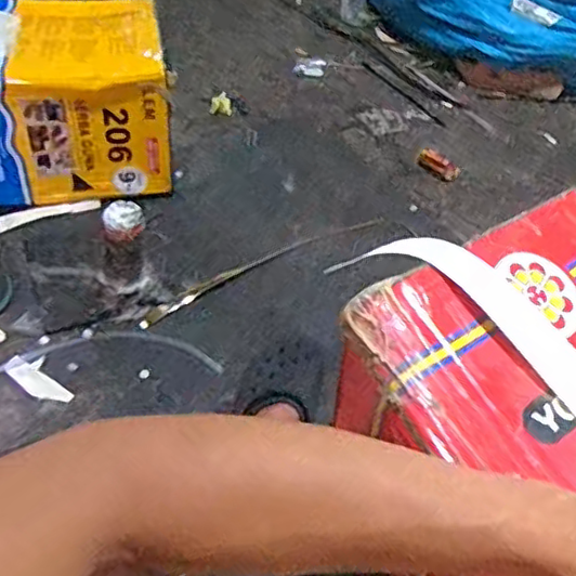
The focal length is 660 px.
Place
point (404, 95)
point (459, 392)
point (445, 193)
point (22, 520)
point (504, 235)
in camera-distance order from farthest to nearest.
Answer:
point (404, 95) > point (445, 193) > point (504, 235) > point (459, 392) > point (22, 520)

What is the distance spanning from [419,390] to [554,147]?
980 millimetres

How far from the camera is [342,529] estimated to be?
1.048 feet

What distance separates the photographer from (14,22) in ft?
3.097

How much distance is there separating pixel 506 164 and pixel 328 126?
34.0 centimetres

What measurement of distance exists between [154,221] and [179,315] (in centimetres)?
15.5

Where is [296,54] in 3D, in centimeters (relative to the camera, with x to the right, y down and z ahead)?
(1.6, -47.8, 132.0)

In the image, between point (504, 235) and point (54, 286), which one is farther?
point (54, 286)

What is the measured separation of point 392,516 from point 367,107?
1.051 meters

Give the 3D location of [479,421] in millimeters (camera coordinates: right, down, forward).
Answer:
(112, 77, 389)

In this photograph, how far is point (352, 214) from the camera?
1.081 metres

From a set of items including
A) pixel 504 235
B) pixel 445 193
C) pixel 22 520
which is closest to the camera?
pixel 22 520

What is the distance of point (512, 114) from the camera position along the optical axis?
4.211 feet

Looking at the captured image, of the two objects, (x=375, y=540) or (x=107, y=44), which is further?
(x=107, y=44)

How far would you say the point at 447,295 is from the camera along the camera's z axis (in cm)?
43.1

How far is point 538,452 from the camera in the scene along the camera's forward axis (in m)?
0.385

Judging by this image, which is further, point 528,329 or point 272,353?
point 272,353

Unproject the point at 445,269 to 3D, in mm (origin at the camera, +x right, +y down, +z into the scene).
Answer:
(108, -13, 449)

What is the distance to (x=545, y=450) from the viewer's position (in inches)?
15.24

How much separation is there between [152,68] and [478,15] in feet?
2.305

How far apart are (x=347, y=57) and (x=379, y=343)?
1074 mm

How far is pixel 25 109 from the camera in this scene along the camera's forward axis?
87.5cm

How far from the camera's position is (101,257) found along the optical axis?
2.982 feet
